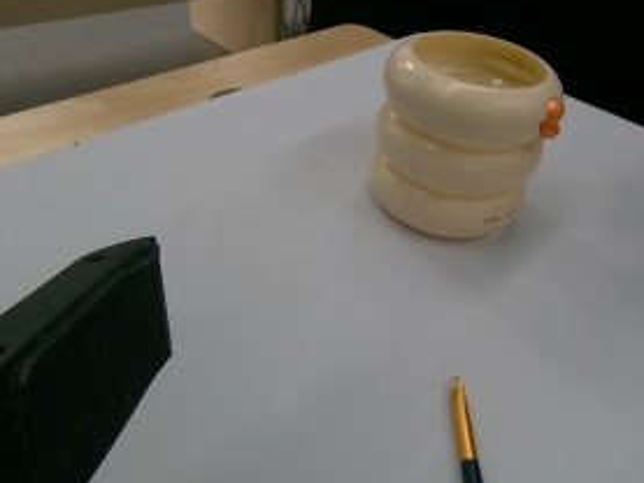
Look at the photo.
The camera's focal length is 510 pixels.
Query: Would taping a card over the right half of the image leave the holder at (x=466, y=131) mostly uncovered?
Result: No
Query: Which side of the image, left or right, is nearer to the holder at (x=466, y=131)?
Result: Right
